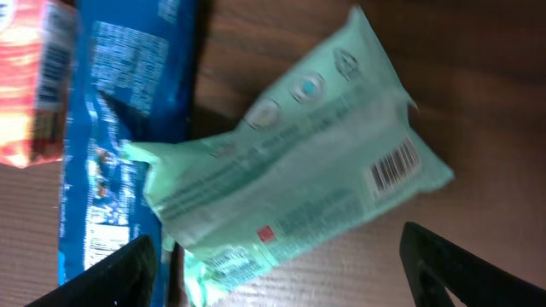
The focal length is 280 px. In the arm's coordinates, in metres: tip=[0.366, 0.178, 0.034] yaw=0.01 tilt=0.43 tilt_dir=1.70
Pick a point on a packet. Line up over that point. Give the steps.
Packet: pixel (258, 190)
Going straight down, the gripper lands at: (271, 247)
Offset right in the image ≈ -0.005 m
Offset up in the image ≈ 0.022 m
Image right, in the arm's axes = (cos(yaw), sin(yaw)) = (cos(0.01), sin(0.01)) = (1.000, 0.010)
Image up, in the arm's axes = (-sin(yaw), cos(yaw)) = (-0.010, 1.000)
Move = offset right × image right + offset up × image up = -0.005 × (1.000, 0.010) + 0.022 × (-0.010, 1.000) = (-0.005, 0.022) m
Goal = tip + move = (0.366, 0.178) + (-0.005, 0.022) = (0.361, 0.200) m
Distance to move = √((-0.005)² + 0.022²) = 0.023 m
Lined up before moving (within 0.02 m)? 0.023 ≥ 0.02, so no
